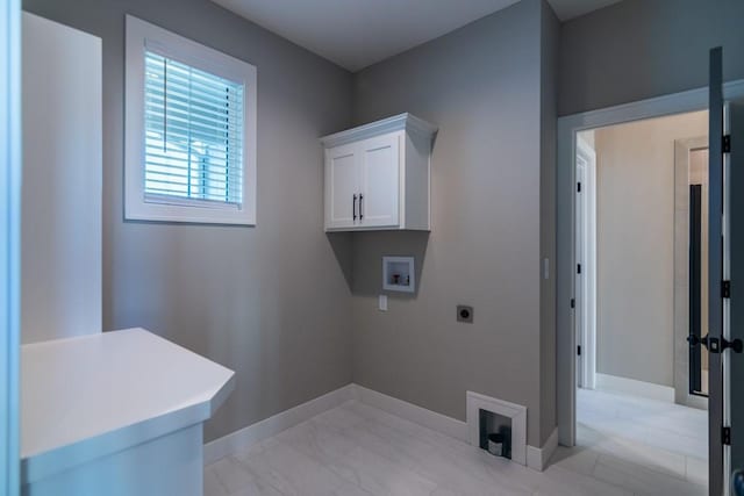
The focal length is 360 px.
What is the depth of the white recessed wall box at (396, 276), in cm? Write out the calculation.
Edge pixels: (398, 256), (398, 292)
True size ≈ 28.6 cm
Size in the image = 292 - 256 = 36 px
Depth = focal length × true size / size in the image = 360 × 28.6 / 36 = 286.0 cm
